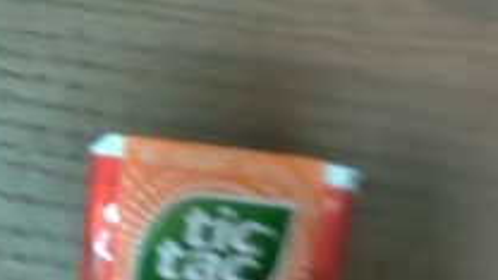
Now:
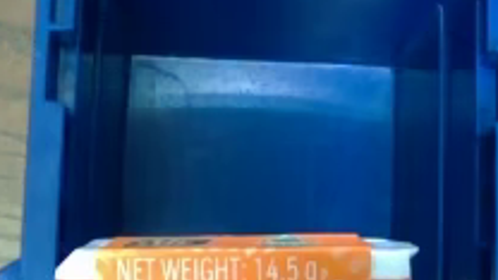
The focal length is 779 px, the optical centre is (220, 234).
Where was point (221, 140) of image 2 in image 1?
out of view
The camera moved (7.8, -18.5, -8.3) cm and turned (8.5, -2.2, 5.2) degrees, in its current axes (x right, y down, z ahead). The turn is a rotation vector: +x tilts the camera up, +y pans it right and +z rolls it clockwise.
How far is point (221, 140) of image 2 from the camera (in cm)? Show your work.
Same point in image 1: out of view, so can't triangulate
Estimated depth ≈ 22.5 cm
